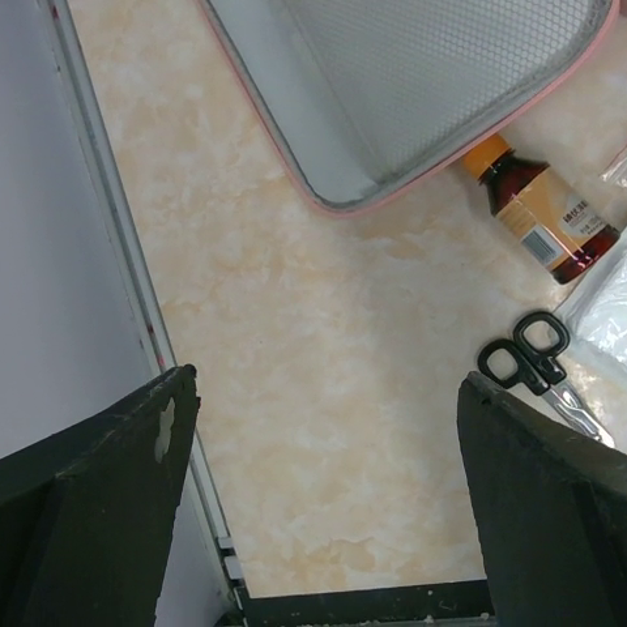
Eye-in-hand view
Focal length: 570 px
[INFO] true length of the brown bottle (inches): 3.8
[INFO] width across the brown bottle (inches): 1.6
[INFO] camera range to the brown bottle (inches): 12.7
